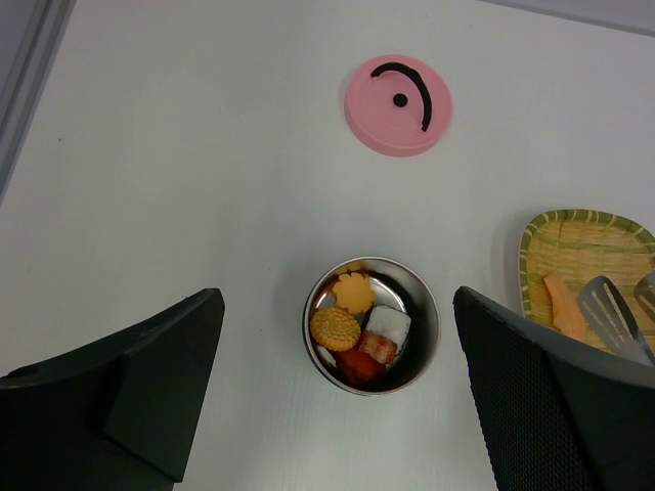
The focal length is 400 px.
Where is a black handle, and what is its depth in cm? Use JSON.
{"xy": [387, 67], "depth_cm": 45.1}
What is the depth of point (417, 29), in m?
0.501
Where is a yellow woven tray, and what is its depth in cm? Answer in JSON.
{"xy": [580, 244], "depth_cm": 43.6}
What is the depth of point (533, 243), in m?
0.416
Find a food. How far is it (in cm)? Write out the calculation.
Location: (355, 297)
Edges: (348, 274), (359, 312)
Size in pixels = √((359 - 348)² + (312 - 274)²) = 40 px
Physical size ≈ 3.7 cm
Depth = focal length × physical size / size in pixels = 400 × 3.7 / 40 = 37.0 cm
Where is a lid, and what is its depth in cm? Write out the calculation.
Location: (399, 102)
Edges: (350, 81), (444, 129)
Size in pixels = √((444 - 350)² + (129 - 81)²) = 106 px
Physical size ≈ 11.9 cm
Depth = focal length × physical size / size in pixels = 400 × 11.9 / 106 = 44.9 cm
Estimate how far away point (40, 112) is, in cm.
41.8
